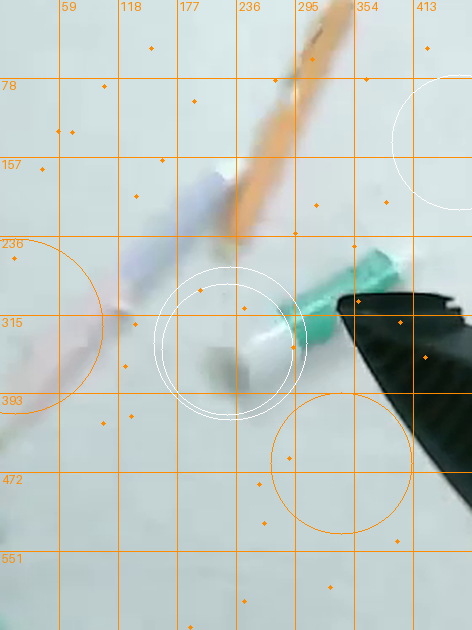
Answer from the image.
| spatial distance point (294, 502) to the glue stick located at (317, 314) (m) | 0.07 |
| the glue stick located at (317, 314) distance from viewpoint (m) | 0.28 |
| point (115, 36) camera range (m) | 0.32 |
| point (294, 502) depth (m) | 0.27 |
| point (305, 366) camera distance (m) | 0.28 |
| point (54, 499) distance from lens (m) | 0.26 |
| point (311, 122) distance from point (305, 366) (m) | 0.11 |
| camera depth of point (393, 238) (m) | 0.30 |
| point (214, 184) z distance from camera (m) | 0.30 |
